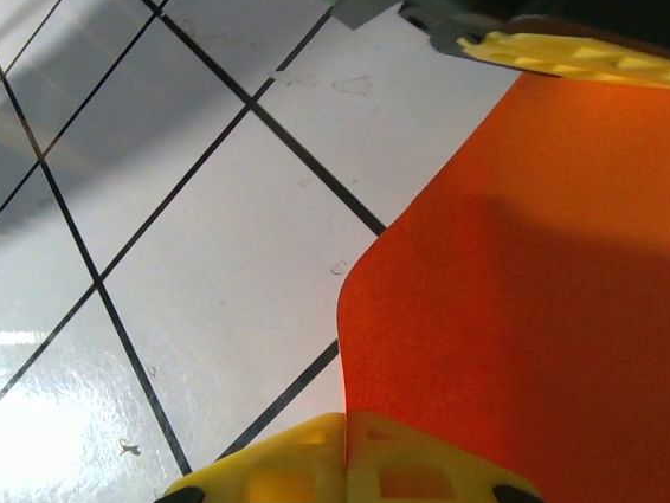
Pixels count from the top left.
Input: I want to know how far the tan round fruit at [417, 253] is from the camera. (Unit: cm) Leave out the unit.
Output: Tan round fruit not visible
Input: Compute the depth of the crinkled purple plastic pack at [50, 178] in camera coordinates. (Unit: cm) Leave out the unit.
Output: Not in view
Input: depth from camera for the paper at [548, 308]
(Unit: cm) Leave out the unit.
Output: 11.7
